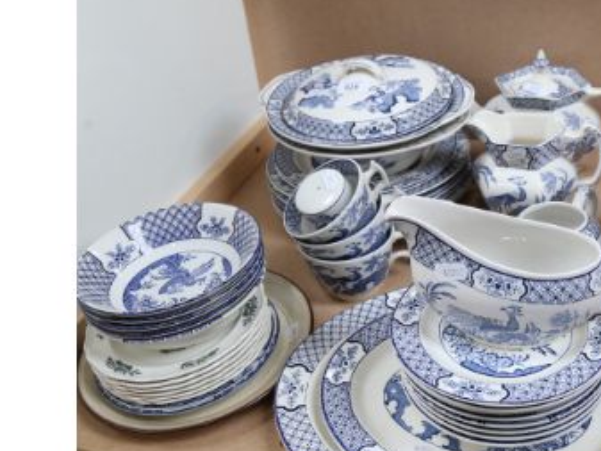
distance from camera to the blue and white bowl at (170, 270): 99.5 centimeters
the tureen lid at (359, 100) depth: 110.2 centimeters
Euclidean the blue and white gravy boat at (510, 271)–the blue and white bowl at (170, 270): 33.3 centimeters
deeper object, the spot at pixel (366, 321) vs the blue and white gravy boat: the spot at pixel (366, 321)
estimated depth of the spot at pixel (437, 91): 112.4 centimeters
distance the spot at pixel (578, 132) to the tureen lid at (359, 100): 22.3 centimeters
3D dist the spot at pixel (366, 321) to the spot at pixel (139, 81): 34.5 centimeters
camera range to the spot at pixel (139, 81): 111.2 centimeters
